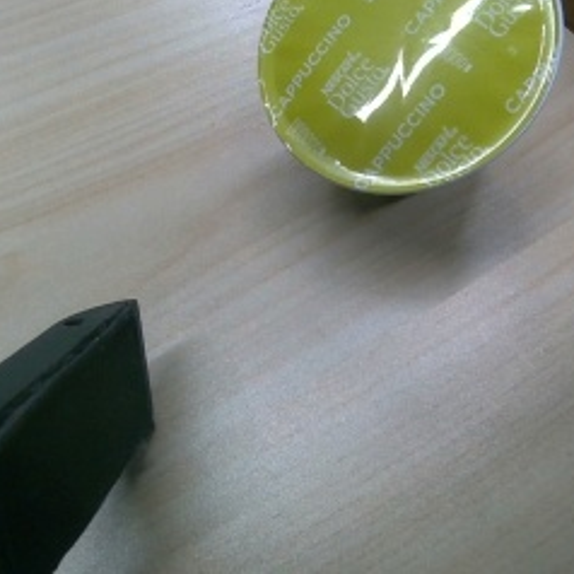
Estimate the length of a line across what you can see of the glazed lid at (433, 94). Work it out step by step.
Actual span ≈ 5.1 cm
Edge pixels: (261, 94), (546, 94)
Span in pixels = 546 - 261 = 285 px
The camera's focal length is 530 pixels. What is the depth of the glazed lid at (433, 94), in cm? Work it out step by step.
Distance from the camera = focal length × actual span / span in pixels = 530 × 5.1 / 285 = 9.5 cm
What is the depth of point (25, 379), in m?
0.063
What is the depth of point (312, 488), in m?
0.094
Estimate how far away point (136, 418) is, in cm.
8.3
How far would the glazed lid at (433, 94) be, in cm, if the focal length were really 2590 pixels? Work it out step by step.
Distance from the camera = focal length × actual span / span in pixels = 2590 × 5.1 / 285 = 46.3 cm
